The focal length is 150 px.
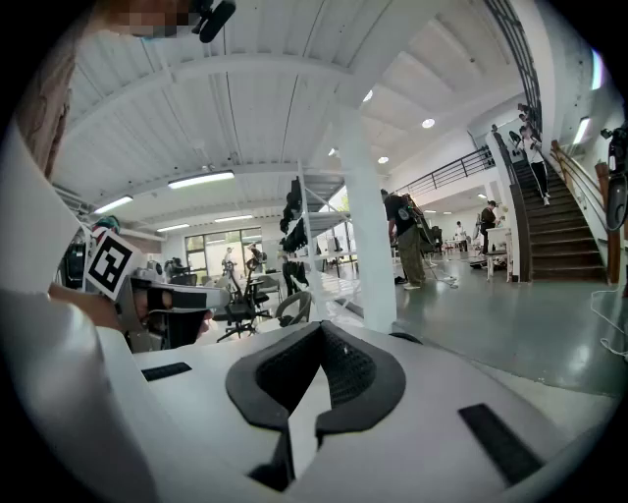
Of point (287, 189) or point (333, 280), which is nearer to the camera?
point (333, 280)

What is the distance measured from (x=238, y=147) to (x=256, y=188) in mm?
1586

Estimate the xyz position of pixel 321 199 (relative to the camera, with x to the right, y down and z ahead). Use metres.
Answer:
(0.016, -0.467, 1.352)

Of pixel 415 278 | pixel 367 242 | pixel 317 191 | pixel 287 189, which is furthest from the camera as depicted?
pixel 287 189

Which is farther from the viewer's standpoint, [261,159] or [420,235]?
[261,159]

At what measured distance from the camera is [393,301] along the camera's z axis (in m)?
1.28

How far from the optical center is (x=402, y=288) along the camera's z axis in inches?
89.53

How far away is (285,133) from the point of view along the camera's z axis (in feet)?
6.02

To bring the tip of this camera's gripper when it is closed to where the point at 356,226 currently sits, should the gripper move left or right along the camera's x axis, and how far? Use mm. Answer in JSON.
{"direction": "right", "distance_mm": 347}

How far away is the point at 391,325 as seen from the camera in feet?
4.16

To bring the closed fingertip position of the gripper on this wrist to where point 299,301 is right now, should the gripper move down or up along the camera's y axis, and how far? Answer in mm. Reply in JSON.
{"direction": "down", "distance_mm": 516}

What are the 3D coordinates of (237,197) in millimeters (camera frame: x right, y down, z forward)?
(-2309, -1458, 3756)

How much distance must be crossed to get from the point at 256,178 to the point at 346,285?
3.00 m

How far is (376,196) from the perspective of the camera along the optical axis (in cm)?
127.0

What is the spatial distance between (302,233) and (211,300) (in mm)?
1194

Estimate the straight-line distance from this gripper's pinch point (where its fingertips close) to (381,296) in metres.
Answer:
1.32

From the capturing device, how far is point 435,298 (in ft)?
5.25

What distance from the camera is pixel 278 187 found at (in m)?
3.63

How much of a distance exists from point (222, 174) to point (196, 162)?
658 millimetres

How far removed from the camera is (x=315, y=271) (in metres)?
1.29

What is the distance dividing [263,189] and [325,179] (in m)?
2.69

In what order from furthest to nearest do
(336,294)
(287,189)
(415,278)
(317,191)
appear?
(287,189) > (415,278) > (317,191) > (336,294)

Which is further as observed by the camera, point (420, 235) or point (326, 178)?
point (420, 235)

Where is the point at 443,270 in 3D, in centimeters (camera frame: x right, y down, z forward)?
(273.5, 46.9, 271.9)

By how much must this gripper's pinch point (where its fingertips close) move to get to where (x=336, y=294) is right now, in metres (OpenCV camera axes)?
(0.177, 0.411, 1.389)

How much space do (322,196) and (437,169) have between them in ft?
20.91

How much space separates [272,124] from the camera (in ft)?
5.34
